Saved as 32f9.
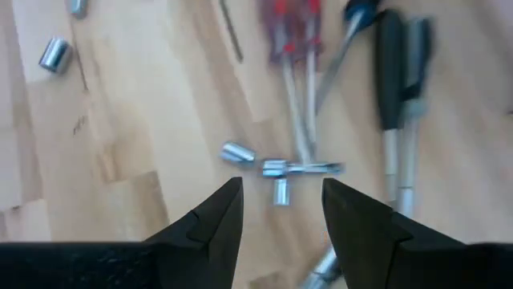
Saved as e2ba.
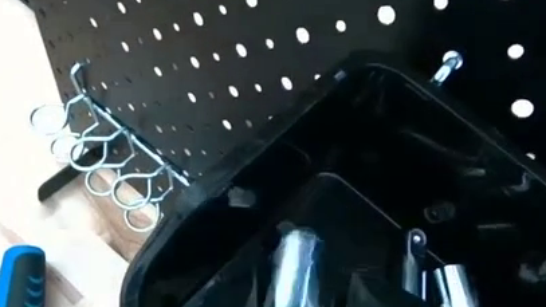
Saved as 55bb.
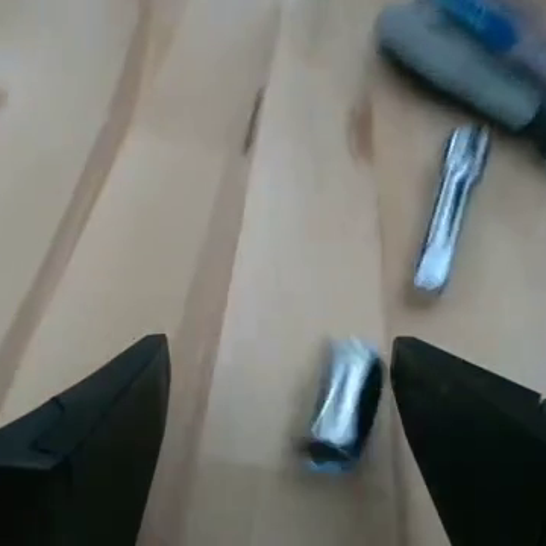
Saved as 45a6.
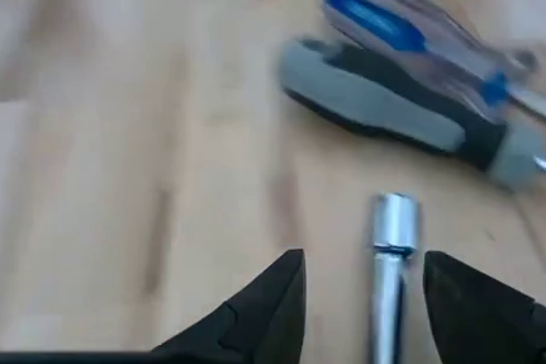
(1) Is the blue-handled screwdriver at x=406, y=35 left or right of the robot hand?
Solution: right
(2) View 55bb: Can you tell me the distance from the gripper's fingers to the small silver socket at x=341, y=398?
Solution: 15 millimetres
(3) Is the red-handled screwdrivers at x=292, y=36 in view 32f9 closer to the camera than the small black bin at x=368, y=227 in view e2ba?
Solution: no
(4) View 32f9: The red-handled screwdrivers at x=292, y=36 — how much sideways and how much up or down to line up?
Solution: right 20 millimetres; up 67 millimetres
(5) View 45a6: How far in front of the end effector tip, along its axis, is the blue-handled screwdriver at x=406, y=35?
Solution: 80 millimetres
